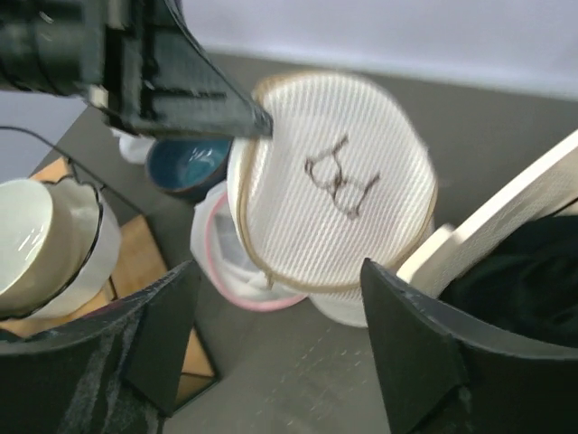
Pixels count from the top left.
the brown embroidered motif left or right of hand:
right
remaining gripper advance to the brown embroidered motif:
10 centimeters
